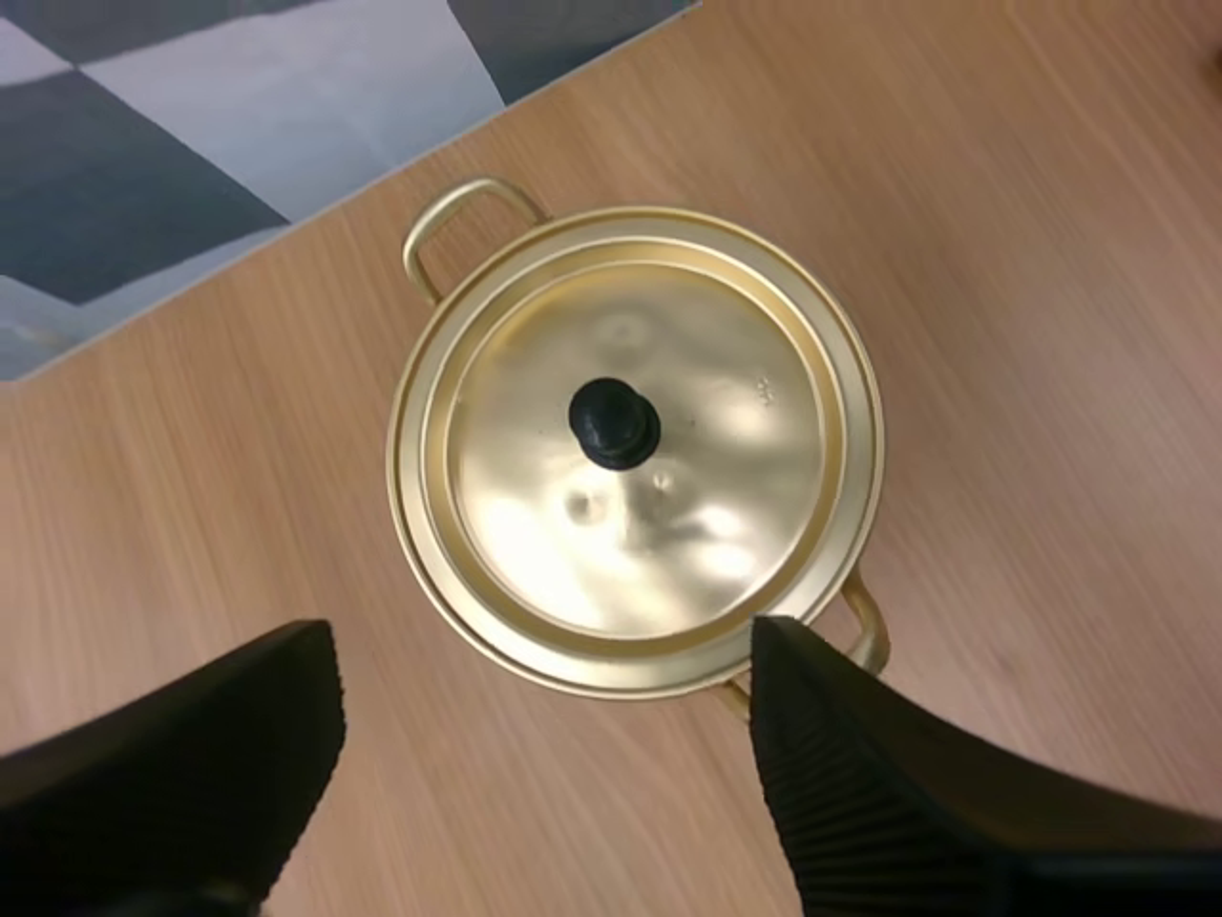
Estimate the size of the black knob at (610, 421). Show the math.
Actual size: about 3.1 cm
Opposite edges: (579, 390), (647, 458)
Size in pixels = sqrt((647 - 579)^2 + (458 - 390)^2) = 96 px
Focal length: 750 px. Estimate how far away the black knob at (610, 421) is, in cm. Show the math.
Depth = focal length * actual size / size in pixels = 750 * 3.1 / 96 = 24.2 cm
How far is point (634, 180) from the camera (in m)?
0.389
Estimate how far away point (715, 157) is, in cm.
38.7
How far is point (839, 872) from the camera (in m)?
0.080
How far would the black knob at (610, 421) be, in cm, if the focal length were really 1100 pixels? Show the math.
Depth = focal length * actual size / size in pixels = 1100 * 3.1 / 96 = 35.5 cm
